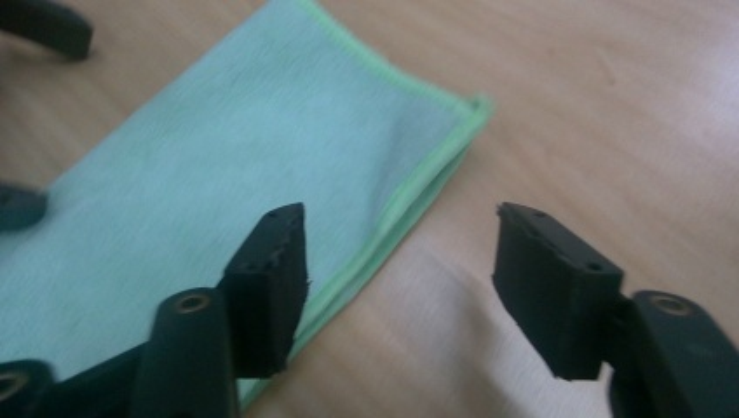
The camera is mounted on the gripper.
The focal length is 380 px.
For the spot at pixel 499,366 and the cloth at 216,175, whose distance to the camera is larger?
the cloth at 216,175
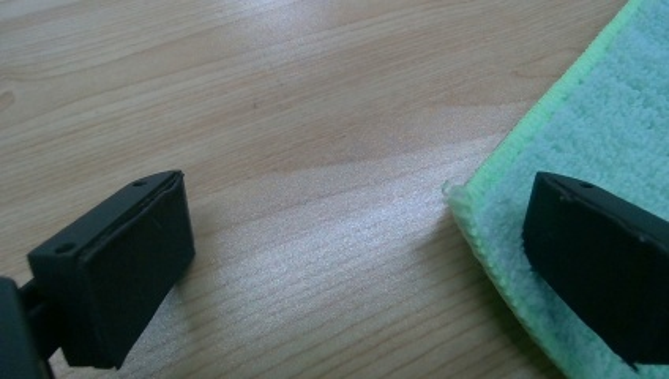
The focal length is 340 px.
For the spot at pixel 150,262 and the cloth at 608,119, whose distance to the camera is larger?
the cloth at 608,119
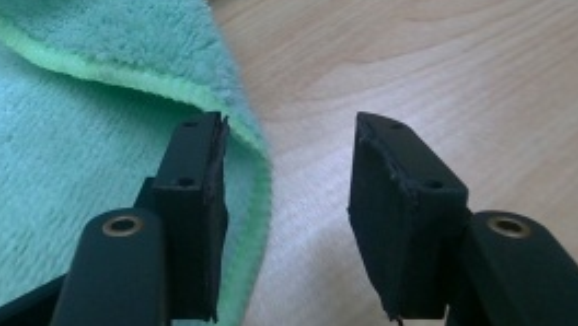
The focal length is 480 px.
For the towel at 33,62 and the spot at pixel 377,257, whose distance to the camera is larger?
the towel at 33,62
